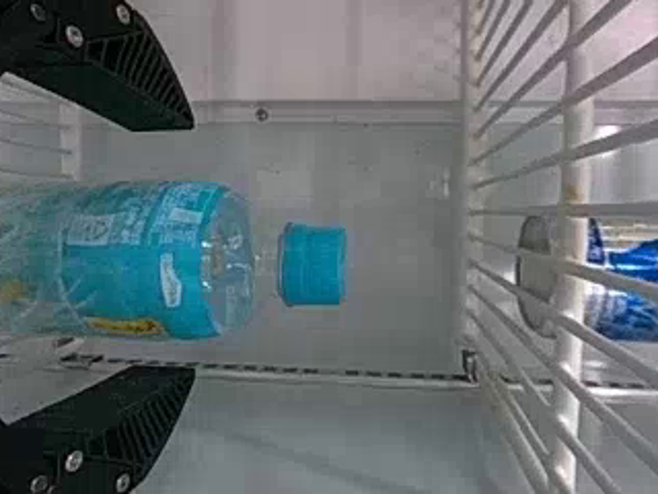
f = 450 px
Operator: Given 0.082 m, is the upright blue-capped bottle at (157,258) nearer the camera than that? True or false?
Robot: False.
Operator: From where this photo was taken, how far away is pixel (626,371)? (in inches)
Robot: It's about 11.5 in away.
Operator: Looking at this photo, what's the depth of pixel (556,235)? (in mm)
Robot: Estimated at 148 mm.
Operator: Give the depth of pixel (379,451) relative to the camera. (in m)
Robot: It's about 0.210 m away.
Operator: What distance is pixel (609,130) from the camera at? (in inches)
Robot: Somewhere near 11.8 in.
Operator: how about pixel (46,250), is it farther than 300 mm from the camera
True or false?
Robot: False.
